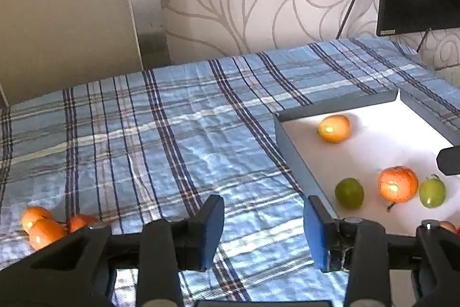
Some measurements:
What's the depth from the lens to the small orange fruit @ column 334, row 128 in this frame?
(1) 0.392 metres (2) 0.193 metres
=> (1)
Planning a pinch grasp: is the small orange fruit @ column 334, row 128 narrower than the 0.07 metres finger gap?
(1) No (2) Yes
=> (2)
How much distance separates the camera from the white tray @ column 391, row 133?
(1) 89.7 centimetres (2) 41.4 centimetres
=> (2)
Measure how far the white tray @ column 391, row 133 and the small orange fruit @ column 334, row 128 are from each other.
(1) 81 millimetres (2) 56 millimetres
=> (1)
